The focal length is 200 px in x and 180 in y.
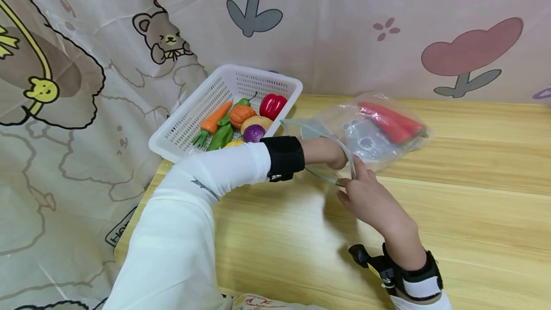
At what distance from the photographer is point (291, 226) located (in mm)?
437

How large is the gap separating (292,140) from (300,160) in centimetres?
3.7

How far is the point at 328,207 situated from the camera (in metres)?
0.441

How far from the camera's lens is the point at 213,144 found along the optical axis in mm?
518

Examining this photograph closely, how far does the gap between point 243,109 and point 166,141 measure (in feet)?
0.695

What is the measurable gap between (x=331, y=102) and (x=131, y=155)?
557 millimetres

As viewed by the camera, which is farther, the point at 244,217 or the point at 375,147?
the point at 375,147

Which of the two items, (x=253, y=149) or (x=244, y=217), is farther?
(x=244, y=217)

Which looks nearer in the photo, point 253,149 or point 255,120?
point 253,149

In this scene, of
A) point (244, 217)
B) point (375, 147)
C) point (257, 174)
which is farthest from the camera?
point (375, 147)

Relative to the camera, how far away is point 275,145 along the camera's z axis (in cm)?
28.2

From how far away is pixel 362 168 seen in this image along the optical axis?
33.4 centimetres

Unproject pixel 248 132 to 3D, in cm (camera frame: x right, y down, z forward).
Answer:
(-5.5, -5.7, 44.6)

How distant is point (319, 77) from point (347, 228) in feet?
1.393

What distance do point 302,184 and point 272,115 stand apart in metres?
0.213

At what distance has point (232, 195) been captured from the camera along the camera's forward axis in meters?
0.481

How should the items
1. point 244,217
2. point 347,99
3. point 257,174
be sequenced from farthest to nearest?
point 347,99 → point 244,217 → point 257,174

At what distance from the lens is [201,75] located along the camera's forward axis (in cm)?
64.0

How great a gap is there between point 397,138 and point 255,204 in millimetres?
379

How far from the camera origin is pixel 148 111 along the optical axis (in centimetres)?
50.1

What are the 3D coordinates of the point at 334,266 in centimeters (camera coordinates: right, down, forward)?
(12.3, 24.5, 39.4)

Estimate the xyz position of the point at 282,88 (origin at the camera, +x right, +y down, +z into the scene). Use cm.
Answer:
(2.7, -20.5, 54.7)

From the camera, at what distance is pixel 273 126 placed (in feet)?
1.460
